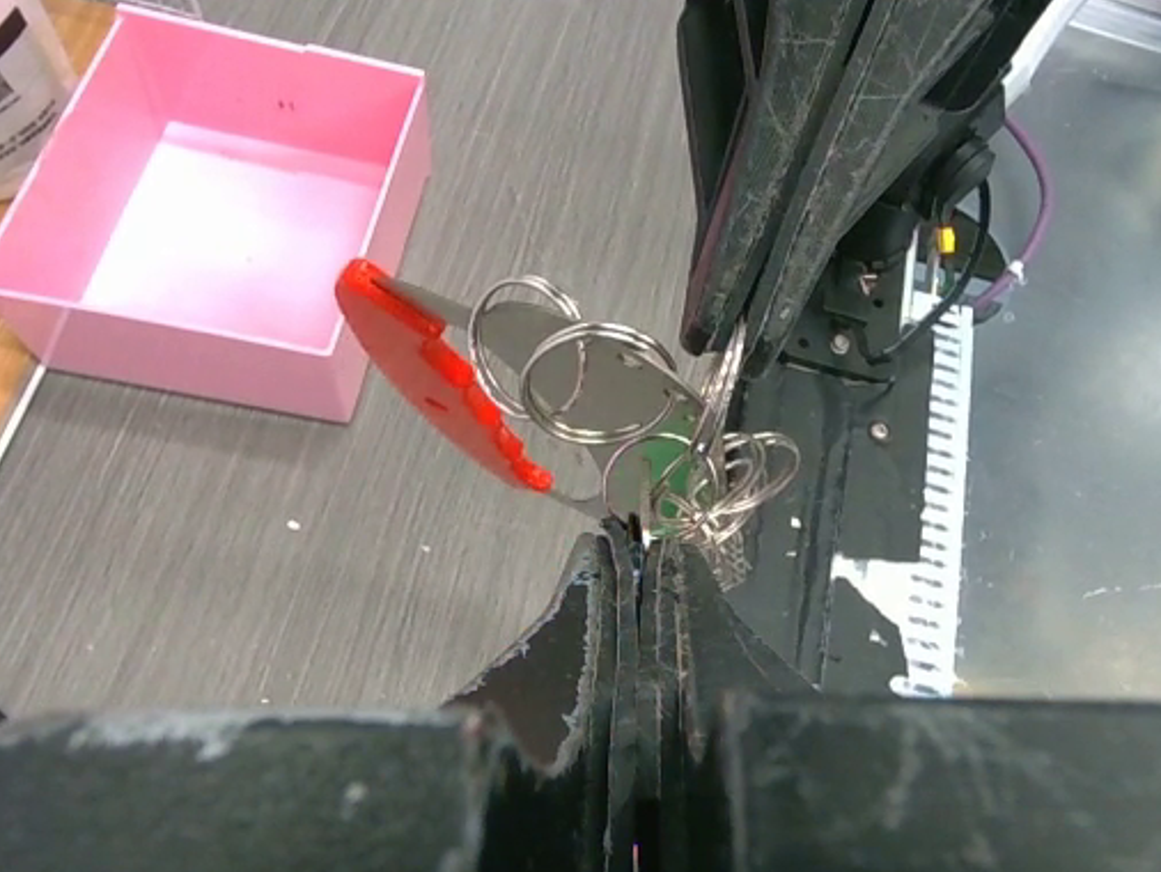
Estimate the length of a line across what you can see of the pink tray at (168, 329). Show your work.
True size ~ 18.0 cm
Edges: (162, 391), (240, 32)
Size in pixels = sqrt((240 - 162)**2 + (391 - 32)**2) = 367 px
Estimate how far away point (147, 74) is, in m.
0.46
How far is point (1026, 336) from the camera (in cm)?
54.3
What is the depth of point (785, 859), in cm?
3.2
